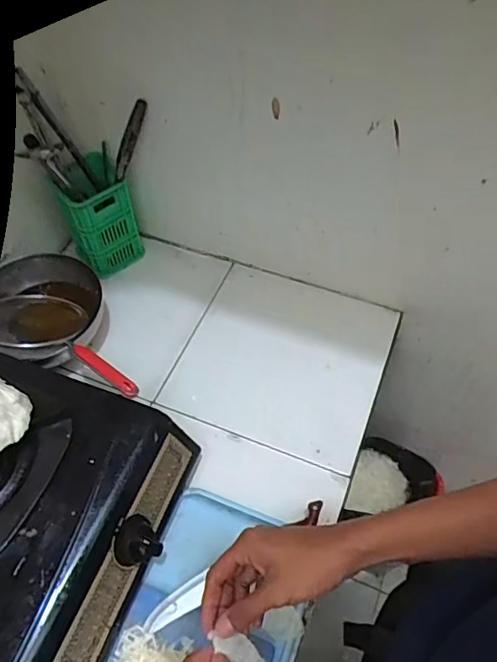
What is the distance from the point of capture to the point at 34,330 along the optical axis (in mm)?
780

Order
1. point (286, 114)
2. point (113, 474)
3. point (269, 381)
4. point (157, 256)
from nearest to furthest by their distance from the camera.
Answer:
1. point (113, 474)
2. point (286, 114)
3. point (269, 381)
4. point (157, 256)

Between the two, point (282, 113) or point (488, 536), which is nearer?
point (488, 536)

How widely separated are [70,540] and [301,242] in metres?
0.525

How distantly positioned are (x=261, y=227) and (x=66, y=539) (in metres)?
0.519

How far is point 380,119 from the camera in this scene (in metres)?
0.597

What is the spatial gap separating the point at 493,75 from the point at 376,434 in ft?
2.544

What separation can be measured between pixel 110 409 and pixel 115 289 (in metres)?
0.281

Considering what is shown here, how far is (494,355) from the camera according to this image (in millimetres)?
817

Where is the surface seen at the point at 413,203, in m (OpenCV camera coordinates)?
(0.212, -0.164, 0.668)

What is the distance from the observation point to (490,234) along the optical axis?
657mm

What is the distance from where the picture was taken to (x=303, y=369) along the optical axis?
2.544 ft

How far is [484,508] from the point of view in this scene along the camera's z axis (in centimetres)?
40.4

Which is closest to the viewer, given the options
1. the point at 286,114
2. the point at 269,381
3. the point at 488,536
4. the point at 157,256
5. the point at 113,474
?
the point at 488,536

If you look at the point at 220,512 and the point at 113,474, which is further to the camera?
the point at 220,512

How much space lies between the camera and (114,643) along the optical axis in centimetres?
55.7

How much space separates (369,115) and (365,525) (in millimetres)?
440

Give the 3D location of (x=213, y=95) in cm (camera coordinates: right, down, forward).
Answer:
(-4.4, -29.8, 65.5)

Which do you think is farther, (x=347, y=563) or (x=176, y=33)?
(x=176, y=33)

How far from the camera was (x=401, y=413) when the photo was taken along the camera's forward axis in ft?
3.405

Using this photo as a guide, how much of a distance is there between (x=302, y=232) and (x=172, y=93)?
0.884 feet

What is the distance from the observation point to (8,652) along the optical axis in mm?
478

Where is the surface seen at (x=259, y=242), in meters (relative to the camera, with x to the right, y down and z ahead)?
(0.019, -0.143, 0.845)
